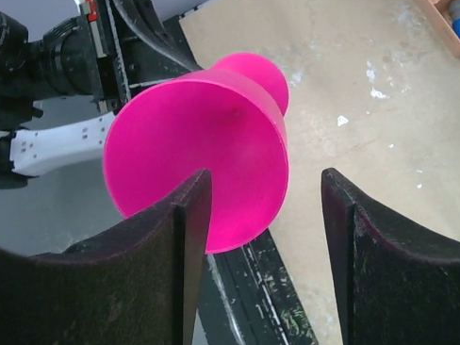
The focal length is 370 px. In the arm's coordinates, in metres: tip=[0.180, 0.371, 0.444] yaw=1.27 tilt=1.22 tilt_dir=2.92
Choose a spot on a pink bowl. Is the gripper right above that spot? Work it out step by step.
Pink bowl: at (212, 120)
Spot straight below the gripper: (277, 184)
Gap right in the picture: about -0.035 m
Gap up in the picture: about 0.036 m
Picture right, in the arm's axes = (cos(yaw), sin(yaw)) = (cos(1.27), sin(1.27)) = (0.296, 0.955)
Picture up, in the arm's axes = (-sin(yaw), cos(yaw)) = (-0.955, 0.296)
Move = gap right * picture right + gap up * picture up = -0.035 * (0.296, 0.955) + 0.036 * (-0.955, 0.296) = (-0.045, -0.023) m
Goal = tip + move = (0.180, 0.371) + (-0.045, -0.023) = (0.135, 0.348) m
Distance to move = sqrt((-0.045)^2 + (-0.023)^2) = 0.051 m
Lined up (within 0.02 m)? 0.051 >= 0.02, so no
